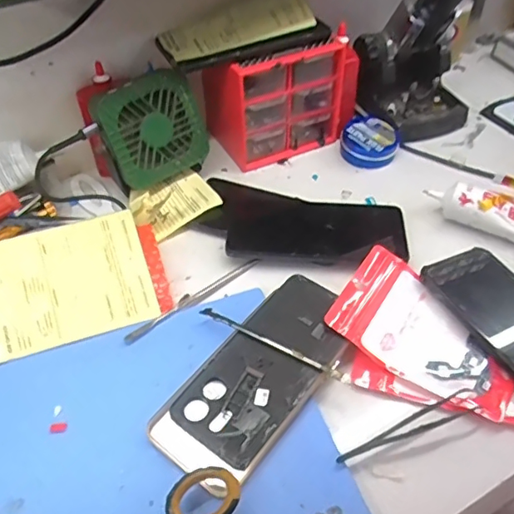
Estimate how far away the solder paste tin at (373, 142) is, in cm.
61.5
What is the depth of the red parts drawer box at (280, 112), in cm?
60.9
